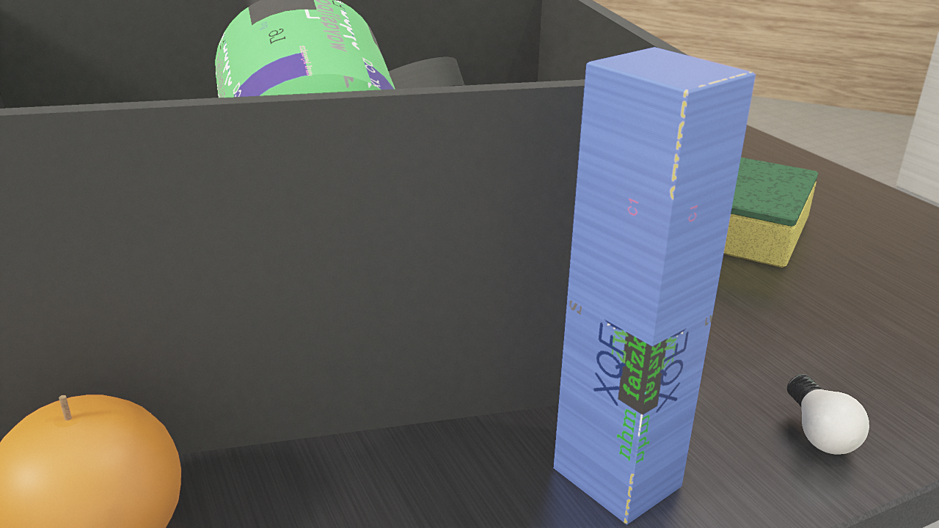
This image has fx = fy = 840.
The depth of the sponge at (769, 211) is 22.1 inches.
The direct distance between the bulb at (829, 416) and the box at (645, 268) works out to 5.9 inches.
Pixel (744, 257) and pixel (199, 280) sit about 14.9 inches from each other.
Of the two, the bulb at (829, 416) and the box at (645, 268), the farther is the bulb.
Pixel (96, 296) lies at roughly 13.9 inches from the camera.
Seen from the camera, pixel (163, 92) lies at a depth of 22.1 inches.
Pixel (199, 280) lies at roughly 14.1 inches from the camera.
